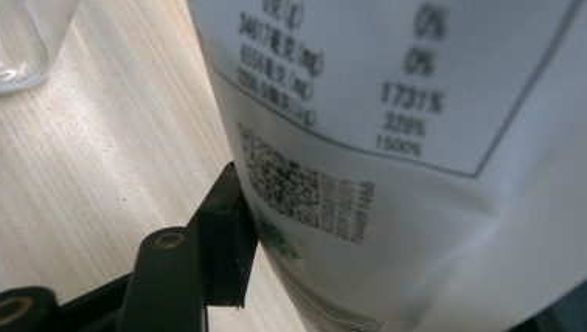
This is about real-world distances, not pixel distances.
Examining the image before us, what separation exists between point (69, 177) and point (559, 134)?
171 millimetres

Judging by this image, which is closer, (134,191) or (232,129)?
(232,129)

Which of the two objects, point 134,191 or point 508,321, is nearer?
point 508,321

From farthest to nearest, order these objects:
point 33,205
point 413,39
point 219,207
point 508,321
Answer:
point 33,205 → point 219,207 → point 508,321 → point 413,39

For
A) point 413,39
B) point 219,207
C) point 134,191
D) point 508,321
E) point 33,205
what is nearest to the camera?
point 413,39

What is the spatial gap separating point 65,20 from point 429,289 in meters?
0.202

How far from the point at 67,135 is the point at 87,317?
0.115m

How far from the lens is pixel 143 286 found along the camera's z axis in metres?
0.062

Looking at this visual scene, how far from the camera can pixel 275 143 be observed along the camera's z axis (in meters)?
0.055

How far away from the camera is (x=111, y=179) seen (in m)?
0.161

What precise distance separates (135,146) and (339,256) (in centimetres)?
14.4

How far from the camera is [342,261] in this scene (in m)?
0.065

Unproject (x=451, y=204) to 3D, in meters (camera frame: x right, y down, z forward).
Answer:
(0.022, 0.005, 0.047)

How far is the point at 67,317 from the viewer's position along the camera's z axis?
0.216 ft

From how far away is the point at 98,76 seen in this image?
6.84 inches

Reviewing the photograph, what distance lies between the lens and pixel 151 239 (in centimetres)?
7.5

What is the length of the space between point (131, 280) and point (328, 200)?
0.131ft

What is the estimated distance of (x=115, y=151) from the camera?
16.7cm

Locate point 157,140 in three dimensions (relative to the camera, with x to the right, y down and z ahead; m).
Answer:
(-0.073, -0.014, 0.184)

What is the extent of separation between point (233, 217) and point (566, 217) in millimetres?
61

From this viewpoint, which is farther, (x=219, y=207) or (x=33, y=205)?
(x=33, y=205)

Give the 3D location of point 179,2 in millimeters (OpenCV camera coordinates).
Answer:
(-77, -110, 227)

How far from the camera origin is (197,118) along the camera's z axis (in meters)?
0.206
